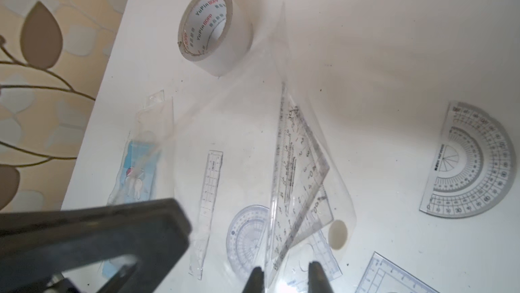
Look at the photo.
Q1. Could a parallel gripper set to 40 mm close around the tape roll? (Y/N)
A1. N

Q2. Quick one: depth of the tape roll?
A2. 284 mm

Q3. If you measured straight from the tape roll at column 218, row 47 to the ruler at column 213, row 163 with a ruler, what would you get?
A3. 142 mm

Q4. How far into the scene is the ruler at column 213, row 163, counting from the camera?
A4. 320 mm

